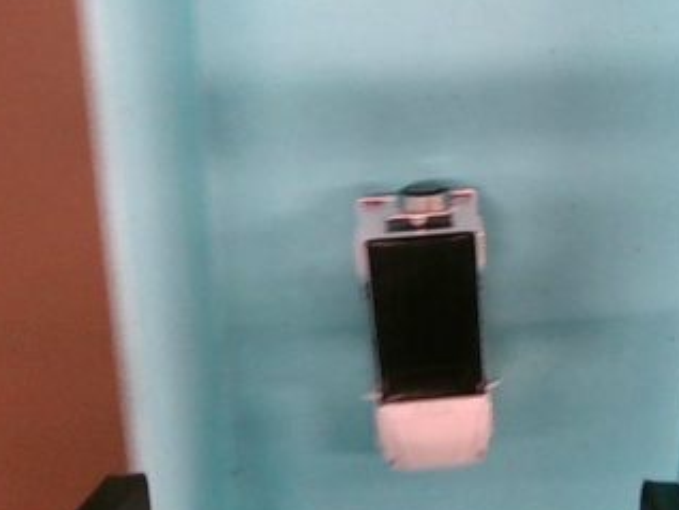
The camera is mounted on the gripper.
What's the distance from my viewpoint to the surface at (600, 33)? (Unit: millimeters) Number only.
332
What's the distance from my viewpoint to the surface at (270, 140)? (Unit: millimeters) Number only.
354
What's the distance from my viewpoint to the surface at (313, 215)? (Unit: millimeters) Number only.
365
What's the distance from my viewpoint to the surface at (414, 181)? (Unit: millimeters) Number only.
358
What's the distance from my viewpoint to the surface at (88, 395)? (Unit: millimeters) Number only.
398
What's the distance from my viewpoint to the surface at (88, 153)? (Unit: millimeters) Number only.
361
